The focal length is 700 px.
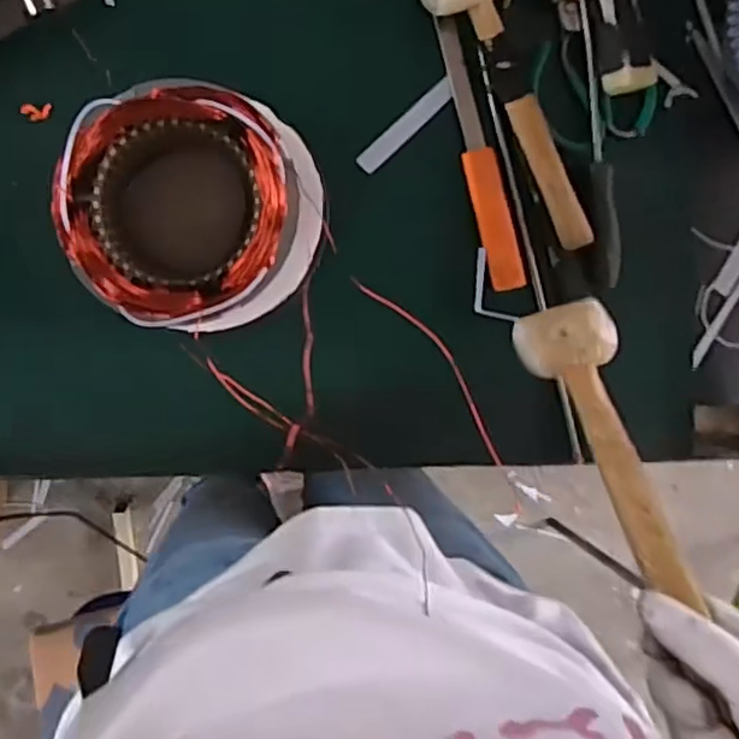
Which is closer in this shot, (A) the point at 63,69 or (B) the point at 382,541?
(B) the point at 382,541

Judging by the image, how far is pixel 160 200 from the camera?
56.2 centimetres

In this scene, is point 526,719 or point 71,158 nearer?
point 526,719

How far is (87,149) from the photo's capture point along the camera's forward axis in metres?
0.384

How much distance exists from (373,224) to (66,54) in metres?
0.292

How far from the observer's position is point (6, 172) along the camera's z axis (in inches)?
20.89

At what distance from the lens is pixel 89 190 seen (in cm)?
40.9

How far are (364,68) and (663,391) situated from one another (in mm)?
383

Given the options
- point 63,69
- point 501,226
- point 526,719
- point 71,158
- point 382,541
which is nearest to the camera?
point 526,719

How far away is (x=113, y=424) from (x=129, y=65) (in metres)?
0.306

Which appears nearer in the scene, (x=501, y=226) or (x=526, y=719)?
(x=526, y=719)

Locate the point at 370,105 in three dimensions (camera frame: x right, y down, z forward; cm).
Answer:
(0.0, -22.6, 58.1)

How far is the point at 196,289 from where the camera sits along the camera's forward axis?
432 millimetres

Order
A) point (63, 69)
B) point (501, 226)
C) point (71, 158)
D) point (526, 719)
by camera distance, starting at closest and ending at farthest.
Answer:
point (526, 719) → point (71, 158) → point (63, 69) → point (501, 226)

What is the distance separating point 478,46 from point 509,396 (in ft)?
0.948

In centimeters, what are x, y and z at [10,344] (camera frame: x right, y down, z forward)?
(-30.5, -2.0, 55.8)

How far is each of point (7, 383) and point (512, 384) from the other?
0.421 m

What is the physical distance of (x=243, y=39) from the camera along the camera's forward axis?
1.825ft

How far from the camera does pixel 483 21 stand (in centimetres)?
56.1

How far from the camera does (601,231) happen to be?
2.016 feet

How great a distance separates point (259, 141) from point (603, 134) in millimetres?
340

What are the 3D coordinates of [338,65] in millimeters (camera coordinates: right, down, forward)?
(-26, -261, 575)

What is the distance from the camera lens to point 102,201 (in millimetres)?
429
